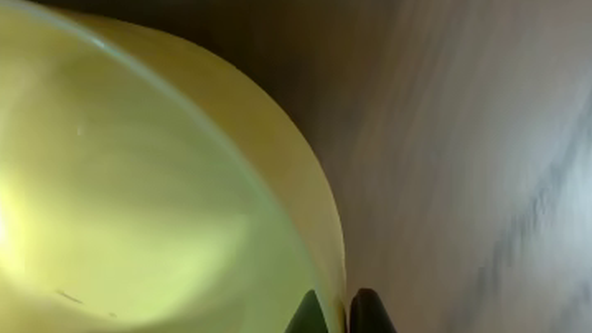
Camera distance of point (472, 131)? Depth: 4.7 in.
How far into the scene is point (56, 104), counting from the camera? Roughly 4.7 in from the viewpoint.
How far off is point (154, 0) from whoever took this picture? I'd say 4.8 in.
